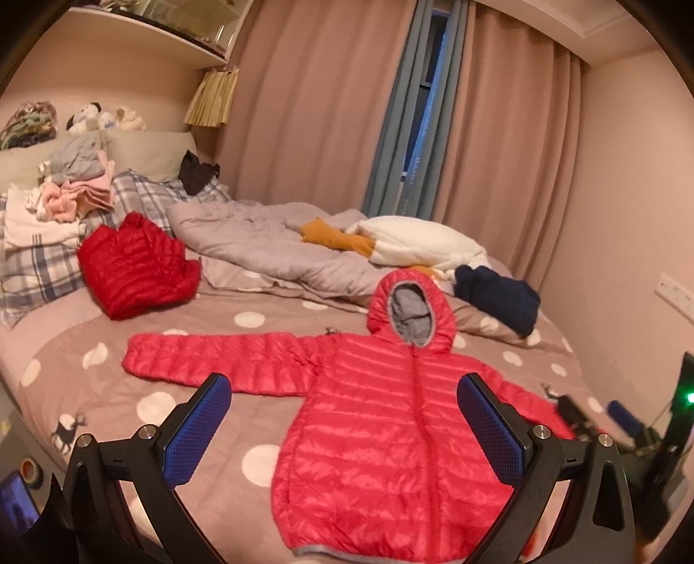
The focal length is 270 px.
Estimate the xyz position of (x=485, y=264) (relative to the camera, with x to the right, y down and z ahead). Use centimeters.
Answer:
(56.0, -13.5, 97.5)

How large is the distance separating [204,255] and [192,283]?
27.6 centimetres

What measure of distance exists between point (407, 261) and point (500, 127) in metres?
1.109

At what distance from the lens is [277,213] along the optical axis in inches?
49.19

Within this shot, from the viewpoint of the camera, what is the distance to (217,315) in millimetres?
568

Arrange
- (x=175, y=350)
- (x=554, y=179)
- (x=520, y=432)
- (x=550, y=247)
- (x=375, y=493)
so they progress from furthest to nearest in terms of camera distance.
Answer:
(x=550, y=247)
(x=554, y=179)
(x=175, y=350)
(x=375, y=493)
(x=520, y=432)

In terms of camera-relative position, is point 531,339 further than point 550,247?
No

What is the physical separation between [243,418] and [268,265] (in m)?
0.535

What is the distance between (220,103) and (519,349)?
189.5cm

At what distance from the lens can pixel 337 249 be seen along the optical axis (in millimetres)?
949

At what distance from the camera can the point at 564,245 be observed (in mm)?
1250

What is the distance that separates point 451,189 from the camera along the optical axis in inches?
52.85

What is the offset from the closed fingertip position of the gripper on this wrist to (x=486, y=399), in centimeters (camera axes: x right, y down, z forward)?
(5.4, 0.5, -4.2)

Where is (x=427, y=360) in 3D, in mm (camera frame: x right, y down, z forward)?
(177, 137, 560)

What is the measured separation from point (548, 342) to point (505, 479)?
2.986ft

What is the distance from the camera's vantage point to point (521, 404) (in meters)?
0.441

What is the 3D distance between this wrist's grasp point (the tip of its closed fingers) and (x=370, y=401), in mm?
312

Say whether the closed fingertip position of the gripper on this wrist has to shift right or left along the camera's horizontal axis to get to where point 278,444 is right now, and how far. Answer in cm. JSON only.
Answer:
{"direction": "left", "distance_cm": 9.6}

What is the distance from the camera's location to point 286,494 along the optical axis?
24.1 centimetres

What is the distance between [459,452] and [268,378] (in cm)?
33.0

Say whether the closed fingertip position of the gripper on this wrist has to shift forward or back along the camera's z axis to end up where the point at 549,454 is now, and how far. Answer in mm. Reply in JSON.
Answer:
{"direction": "back", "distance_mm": 78}

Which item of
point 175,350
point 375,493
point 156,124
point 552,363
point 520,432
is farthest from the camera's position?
point 156,124

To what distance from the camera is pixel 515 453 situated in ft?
0.200

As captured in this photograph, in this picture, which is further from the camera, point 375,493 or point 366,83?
point 366,83

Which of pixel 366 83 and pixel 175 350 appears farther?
pixel 366 83

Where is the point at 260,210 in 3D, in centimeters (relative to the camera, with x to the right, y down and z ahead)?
(-42.4, -43.0, 122.0)

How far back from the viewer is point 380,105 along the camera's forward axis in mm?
1196
